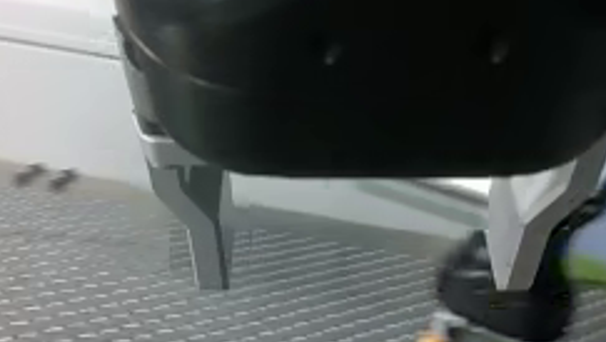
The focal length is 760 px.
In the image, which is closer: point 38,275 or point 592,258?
point 38,275

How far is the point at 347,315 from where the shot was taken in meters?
0.506

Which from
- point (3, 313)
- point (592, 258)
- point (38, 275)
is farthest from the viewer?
point (592, 258)

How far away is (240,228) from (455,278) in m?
0.269

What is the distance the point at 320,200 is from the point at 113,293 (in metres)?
0.704

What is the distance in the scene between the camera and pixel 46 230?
56.9 centimetres

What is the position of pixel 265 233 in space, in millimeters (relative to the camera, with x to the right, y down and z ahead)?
(-31, 52, 630)

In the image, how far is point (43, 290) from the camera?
480mm

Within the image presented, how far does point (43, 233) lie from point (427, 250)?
31.1 cm

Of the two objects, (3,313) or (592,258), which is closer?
(3,313)

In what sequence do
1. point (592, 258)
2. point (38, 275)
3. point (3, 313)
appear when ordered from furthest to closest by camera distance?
point (592, 258) > point (38, 275) > point (3, 313)

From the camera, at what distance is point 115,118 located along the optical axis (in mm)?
1159

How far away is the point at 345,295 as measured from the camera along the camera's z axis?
53.7 centimetres

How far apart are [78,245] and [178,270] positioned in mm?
78

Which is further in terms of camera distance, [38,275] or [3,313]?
[38,275]

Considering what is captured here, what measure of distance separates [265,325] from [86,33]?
83.4 cm

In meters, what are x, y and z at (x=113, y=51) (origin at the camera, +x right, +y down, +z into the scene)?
(-0.278, -0.175, 1.134)

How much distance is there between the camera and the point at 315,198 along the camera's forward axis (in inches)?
46.30

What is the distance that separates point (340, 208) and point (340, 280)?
61.5 cm

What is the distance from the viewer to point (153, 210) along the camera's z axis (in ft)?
2.098

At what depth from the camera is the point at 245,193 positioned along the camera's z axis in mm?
1189

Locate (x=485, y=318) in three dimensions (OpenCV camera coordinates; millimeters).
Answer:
(95, 77, 391)

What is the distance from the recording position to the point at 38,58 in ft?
3.730
